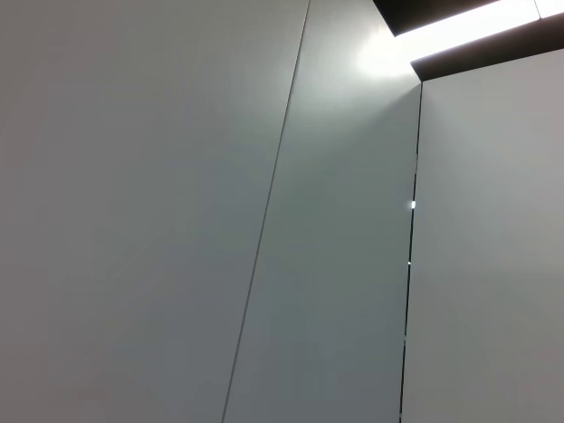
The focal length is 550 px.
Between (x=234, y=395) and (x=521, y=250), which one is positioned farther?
(x=521, y=250)

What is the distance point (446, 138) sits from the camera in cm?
103.6

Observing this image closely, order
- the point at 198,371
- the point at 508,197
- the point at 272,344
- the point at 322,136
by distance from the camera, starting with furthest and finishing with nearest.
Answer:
the point at 508,197 → the point at 322,136 → the point at 272,344 → the point at 198,371

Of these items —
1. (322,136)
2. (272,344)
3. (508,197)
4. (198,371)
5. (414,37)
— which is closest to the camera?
(198,371)

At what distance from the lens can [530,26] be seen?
2.64 m

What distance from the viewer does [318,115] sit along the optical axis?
0.74m

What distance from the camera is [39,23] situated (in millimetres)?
408

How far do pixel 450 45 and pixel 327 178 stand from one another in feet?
7.58

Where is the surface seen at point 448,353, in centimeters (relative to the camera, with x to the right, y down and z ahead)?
(25.4, 21.7, 85.0)

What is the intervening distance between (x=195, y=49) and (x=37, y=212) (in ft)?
0.79

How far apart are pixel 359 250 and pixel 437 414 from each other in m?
0.27

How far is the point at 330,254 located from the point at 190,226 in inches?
10.54

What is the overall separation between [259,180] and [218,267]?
12.2 cm

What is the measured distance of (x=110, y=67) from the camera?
1.500ft

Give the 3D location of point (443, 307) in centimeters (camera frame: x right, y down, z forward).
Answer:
(25.8, 15.4, 89.0)

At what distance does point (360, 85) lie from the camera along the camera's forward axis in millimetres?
874

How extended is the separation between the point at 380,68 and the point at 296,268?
45.1 centimetres

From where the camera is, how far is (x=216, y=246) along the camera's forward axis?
1.781 ft

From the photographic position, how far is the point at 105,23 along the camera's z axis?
0.46m

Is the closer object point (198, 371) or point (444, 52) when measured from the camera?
point (198, 371)

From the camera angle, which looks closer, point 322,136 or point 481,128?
point 322,136

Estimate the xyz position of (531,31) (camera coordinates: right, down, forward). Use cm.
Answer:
(118.8, -85.9, 267.3)

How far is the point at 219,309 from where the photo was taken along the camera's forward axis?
536mm
